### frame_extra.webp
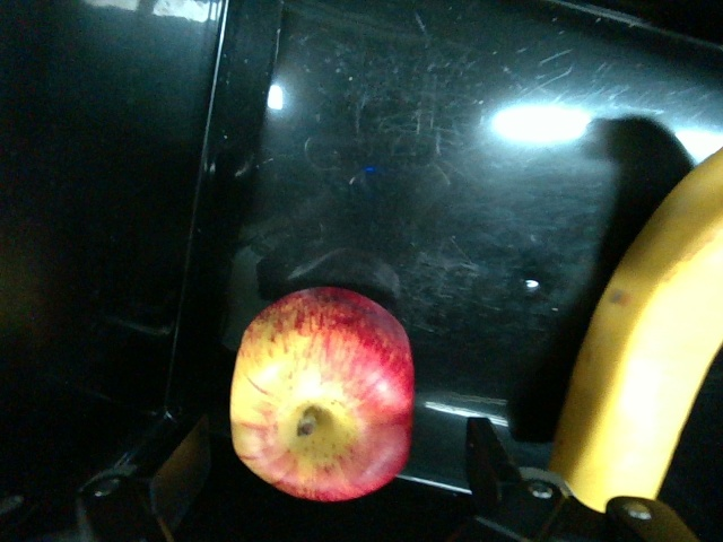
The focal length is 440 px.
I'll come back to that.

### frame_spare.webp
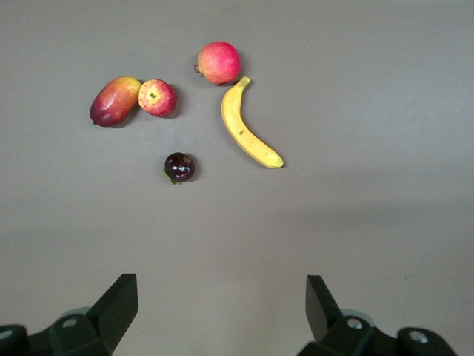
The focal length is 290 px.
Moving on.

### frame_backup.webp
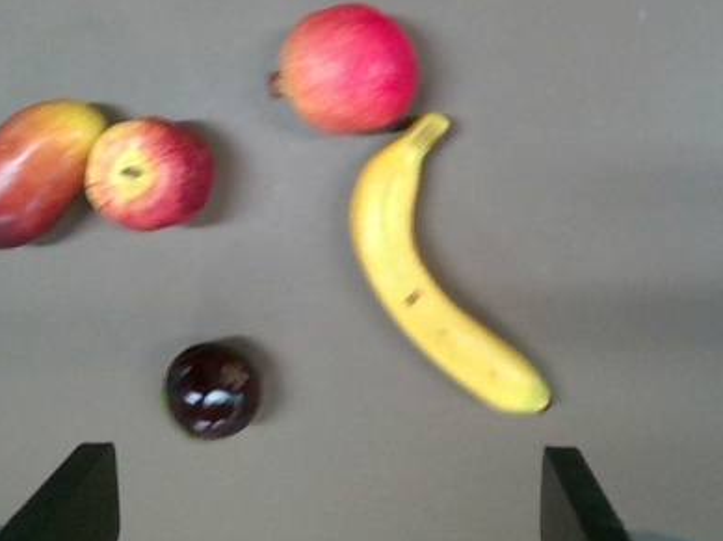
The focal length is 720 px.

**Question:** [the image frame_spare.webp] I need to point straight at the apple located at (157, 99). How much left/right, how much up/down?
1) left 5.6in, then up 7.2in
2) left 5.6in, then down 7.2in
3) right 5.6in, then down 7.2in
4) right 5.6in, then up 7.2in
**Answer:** 1) left 5.6in, then up 7.2in

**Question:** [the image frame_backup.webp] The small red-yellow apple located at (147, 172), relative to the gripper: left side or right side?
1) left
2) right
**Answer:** 1) left

